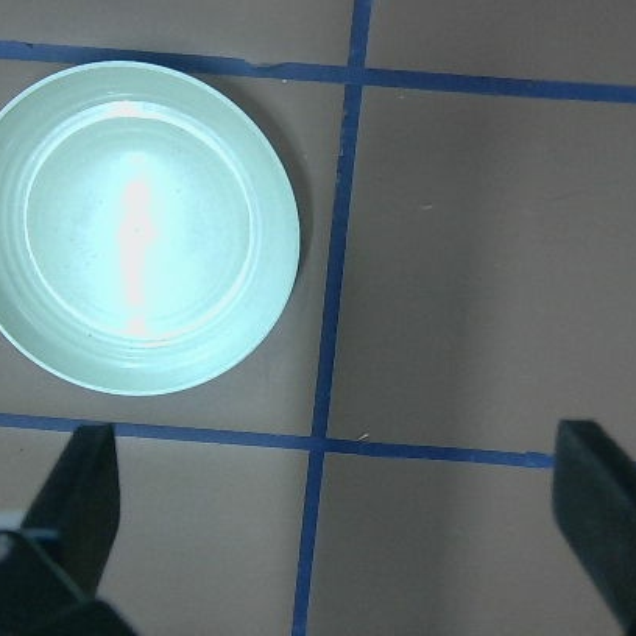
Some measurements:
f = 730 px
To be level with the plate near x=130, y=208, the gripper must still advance 28cm.
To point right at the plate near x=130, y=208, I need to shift 11cm to the left and 1cm up.
